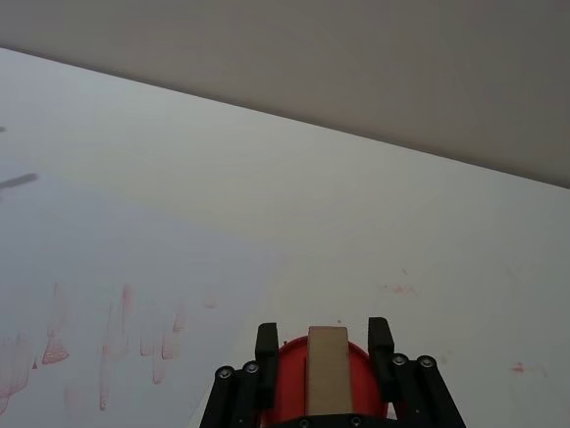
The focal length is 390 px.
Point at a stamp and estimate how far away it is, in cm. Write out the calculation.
Position in the image: (330, 365)
Edges: (307, 371), (349, 371)
Size in pixels = 349 - 307 = 42 px
Real size ≈ 1.6 cm
Distance = focal length × real size / size in pixels = 390 × 1.6 / 42 = 14.9 cm
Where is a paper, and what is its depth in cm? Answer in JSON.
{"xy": [148, 245], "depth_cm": 25.9}
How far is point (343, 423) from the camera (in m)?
0.109
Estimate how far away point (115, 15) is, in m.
0.387
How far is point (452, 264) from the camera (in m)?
0.277
